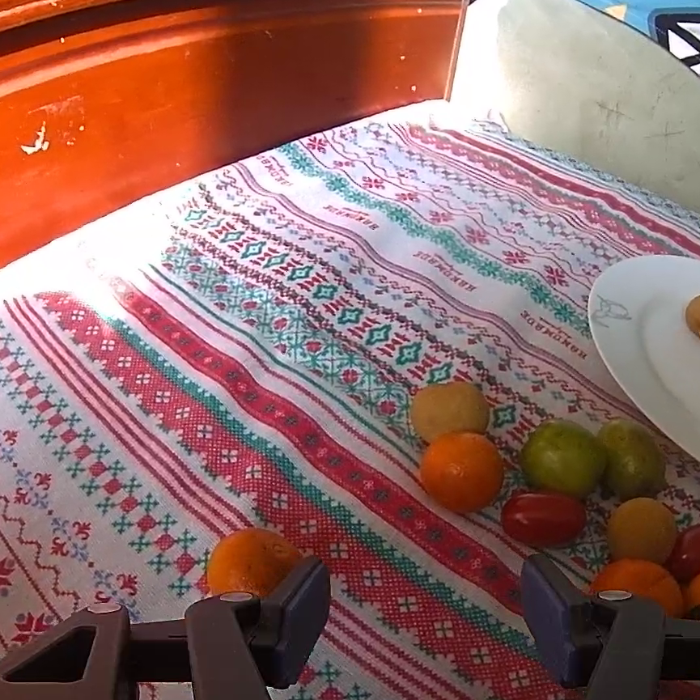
Does the green fruit at <564, 459> lie within pixel columns 0 to width / 2?
Options: yes | no
-> no
Say someone nudges the orange at <460, 470> straight toward the middle of the picture. Would it slide right or left?
Options: right | left
-> left
